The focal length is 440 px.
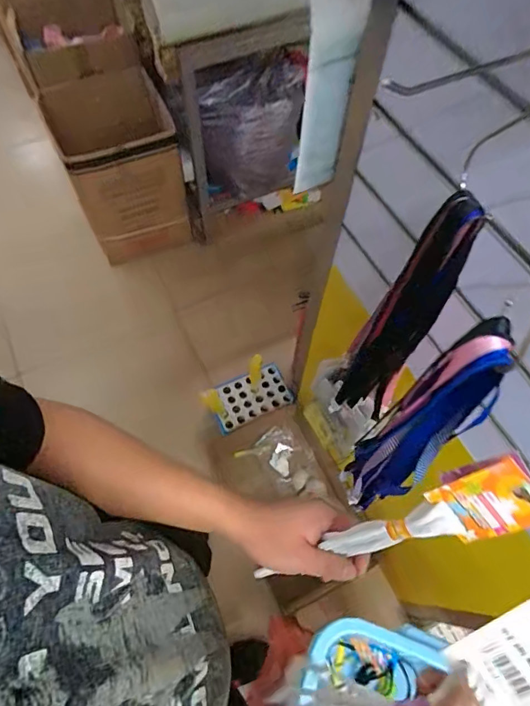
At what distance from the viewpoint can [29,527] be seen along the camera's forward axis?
24.6cm

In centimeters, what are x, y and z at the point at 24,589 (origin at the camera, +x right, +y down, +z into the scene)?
(-12.4, 12.2, 22.5)

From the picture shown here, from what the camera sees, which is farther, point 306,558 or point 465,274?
point 465,274

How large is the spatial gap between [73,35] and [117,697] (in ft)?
6.17

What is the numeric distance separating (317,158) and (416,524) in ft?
1.79

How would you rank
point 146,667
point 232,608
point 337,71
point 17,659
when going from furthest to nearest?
point 232,608 → point 337,71 → point 146,667 → point 17,659

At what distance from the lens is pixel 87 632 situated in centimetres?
26.7

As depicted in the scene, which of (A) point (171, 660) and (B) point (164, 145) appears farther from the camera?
(B) point (164, 145)

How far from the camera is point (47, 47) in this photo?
61.00 inches

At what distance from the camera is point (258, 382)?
1.42 metres

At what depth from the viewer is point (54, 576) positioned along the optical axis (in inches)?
9.65

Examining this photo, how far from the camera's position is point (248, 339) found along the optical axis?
5.621ft

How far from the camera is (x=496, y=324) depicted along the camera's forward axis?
29.2 centimetres

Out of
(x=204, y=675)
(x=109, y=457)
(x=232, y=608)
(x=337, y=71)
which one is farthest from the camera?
(x=232, y=608)

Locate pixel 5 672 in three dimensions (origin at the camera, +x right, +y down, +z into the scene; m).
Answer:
(-0.121, 0.149, 0.203)

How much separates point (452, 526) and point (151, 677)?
22.3 cm

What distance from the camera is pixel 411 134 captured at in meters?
0.47

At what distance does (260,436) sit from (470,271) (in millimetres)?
999

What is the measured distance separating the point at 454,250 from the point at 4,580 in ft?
1.34

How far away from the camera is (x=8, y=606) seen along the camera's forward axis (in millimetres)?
213

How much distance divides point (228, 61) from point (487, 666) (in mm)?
1504

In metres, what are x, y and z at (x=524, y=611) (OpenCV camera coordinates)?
(0.127, 0.127, 0.218)

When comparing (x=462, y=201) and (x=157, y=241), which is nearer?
(x=462, y=201)
